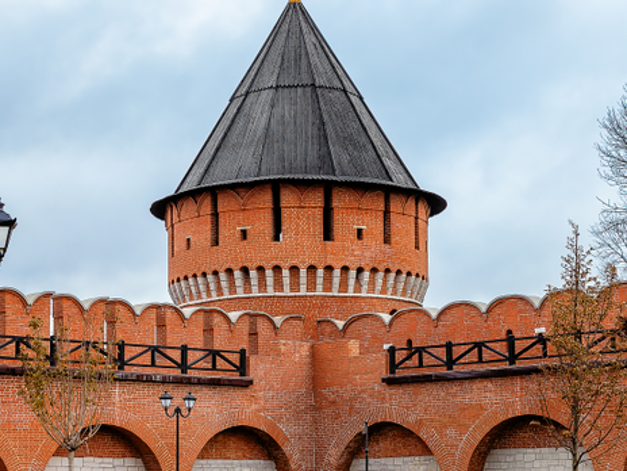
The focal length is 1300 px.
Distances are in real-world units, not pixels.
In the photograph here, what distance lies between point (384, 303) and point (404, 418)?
5152 millimetres

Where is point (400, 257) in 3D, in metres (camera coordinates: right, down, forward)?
(2.11, 0.54, 31.57)

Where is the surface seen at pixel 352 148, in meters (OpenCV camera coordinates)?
(0.94, -2.12, 31.84)

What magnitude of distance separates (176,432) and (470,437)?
5726 millimetres

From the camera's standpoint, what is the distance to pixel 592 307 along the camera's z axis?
1206cm

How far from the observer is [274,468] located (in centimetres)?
2801

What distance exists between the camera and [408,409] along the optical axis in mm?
26433

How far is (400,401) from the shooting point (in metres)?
26.6

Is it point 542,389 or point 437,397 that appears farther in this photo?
point 437,397

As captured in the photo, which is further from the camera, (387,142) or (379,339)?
(387,142)

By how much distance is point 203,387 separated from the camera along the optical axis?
2619 cm

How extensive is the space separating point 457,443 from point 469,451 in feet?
1.08

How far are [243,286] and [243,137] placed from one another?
394 centimetres

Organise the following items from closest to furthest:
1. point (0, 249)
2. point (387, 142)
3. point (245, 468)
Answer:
point (0, 249), point (245, 468), point (387, 142)

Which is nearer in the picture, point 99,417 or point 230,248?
point 99,417

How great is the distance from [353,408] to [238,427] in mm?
2484

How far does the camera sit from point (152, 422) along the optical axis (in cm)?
2513

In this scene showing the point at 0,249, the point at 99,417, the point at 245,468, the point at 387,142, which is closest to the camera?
the point at 0,249

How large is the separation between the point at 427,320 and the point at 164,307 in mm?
5427

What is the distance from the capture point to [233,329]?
27.4 m

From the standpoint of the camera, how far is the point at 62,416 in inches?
674

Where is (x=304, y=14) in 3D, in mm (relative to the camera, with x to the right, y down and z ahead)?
(-242, -5996, 35537)

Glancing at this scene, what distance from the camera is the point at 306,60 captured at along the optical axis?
33805 millimetres
